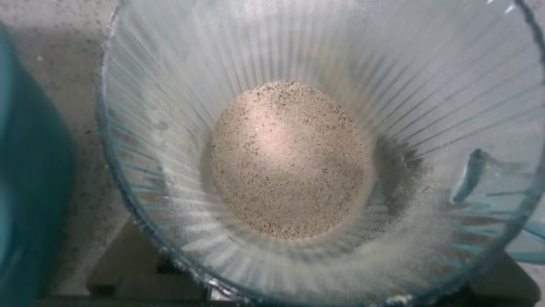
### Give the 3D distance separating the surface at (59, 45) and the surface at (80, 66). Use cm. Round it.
approx. 3 centimetres

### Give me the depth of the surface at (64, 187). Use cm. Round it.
approx. 16 centimetres

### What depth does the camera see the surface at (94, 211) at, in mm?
approx. 173 millimetres

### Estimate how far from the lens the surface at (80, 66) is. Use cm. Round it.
approx. 20 centimetres

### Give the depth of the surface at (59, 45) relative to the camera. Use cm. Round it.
approx. 21 centimetres

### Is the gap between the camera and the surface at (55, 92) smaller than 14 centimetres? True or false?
false

